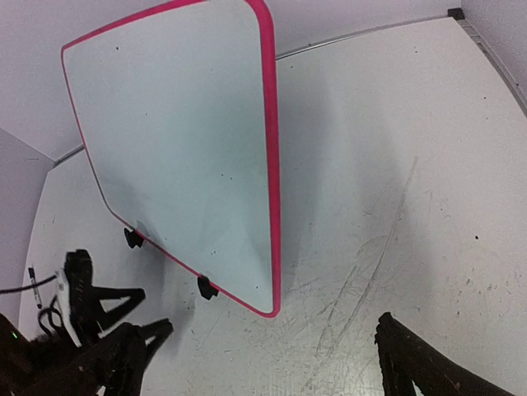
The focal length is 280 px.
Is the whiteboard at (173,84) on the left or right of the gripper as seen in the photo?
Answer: left
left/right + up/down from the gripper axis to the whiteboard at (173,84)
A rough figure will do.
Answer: 2 in to the left, 3 in up
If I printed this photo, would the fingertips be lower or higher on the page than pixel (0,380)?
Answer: higher
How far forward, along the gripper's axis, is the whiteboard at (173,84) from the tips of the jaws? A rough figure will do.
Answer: 6 in
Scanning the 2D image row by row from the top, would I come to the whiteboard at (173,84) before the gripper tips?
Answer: yes
